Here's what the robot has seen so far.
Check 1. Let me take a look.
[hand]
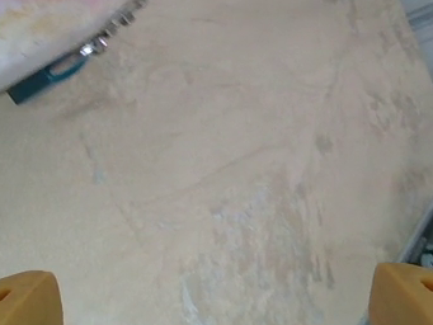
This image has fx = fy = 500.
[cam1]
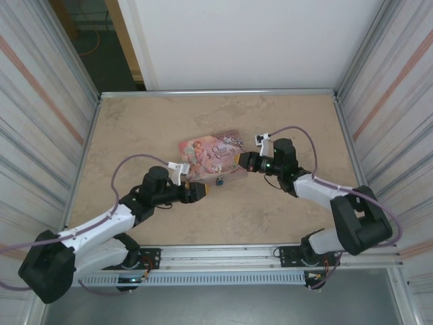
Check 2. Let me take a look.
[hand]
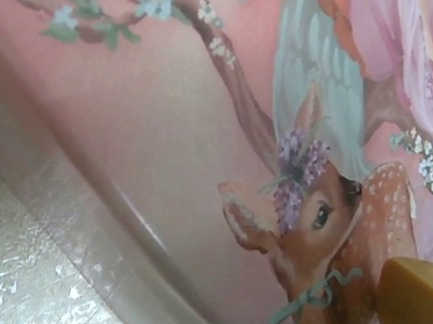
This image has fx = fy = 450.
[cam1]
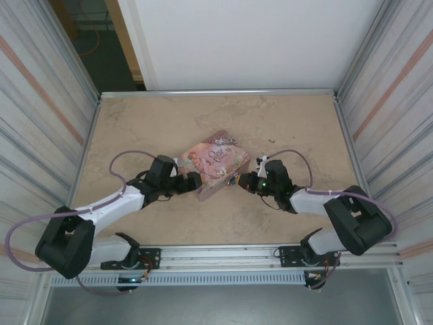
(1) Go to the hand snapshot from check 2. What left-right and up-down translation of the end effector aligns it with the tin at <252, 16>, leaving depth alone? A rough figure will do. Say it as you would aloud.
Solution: one centimetre to the right, five centimetres up
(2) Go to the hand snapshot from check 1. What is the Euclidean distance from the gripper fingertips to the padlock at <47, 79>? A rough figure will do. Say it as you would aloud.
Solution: twelve centimetres
